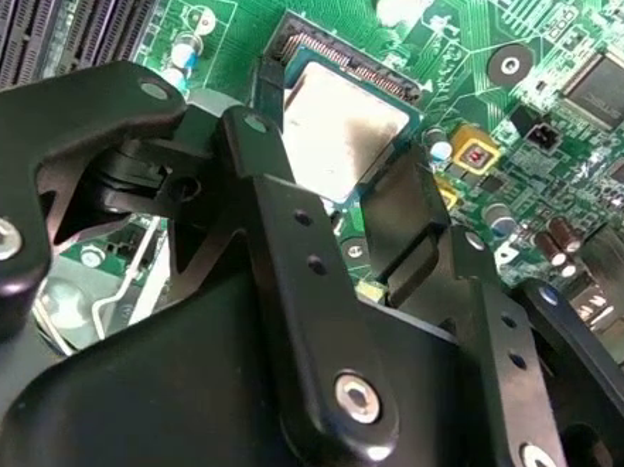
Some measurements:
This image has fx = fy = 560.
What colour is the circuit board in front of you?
The circuit board is green.
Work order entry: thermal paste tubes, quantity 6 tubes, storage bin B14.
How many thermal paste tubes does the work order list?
The work order lists 6 tubes of thermal paste.
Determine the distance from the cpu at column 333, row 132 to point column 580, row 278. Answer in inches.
Close to 4 inches.
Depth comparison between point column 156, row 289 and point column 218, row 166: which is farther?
Farther: point column 156, row 289
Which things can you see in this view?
I can see my black gripper, a square silver-topped processor, and a circuit board with memory slots, capacitors, chips and a yellow component.
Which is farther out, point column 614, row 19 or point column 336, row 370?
Farther: point column 614, row 19
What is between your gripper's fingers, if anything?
A square processor with a silver metal top
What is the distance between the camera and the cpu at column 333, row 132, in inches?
The depth is 6 inches.
